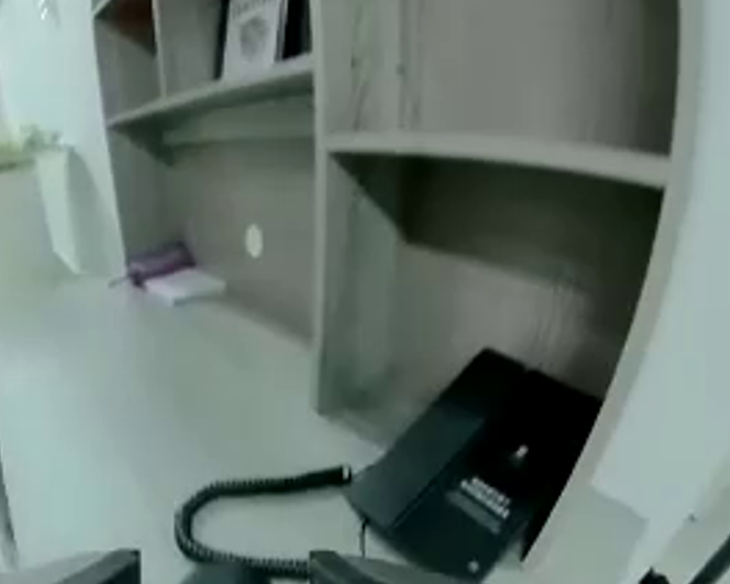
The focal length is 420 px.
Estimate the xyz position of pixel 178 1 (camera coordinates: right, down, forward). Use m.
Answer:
(-0.226, -0.417, 0.493)

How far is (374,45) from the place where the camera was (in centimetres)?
36.6

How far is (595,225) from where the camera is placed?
343 mm

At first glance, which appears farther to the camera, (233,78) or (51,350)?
(51,350)

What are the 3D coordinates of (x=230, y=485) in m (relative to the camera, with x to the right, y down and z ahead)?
(-0.108, 0.167, 0.320)

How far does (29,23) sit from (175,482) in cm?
255.2

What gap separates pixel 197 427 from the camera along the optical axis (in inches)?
15.80

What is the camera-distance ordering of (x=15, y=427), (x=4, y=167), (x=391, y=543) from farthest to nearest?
(x=4, y=167), (x=15, y=427), (x=391, y=543)

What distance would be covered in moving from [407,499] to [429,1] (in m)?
0.439

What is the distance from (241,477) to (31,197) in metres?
1.254

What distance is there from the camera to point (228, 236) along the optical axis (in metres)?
0.746

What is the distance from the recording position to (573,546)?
0.300m

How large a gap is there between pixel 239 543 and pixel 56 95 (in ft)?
6.401

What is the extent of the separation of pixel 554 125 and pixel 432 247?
0.165 metres

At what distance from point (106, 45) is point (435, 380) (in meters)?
0.845

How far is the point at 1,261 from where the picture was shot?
1.015m

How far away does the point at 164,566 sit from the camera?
243 mm

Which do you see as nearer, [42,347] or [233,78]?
[233,78]

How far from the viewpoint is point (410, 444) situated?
1.114 feet

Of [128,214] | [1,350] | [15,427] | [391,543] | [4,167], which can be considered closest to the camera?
[391,543]

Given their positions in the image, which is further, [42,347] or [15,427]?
[42,347]

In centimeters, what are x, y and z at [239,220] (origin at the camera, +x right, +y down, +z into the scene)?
(-21.2, -12.9, 70.5)

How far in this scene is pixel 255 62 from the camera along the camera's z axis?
510mm
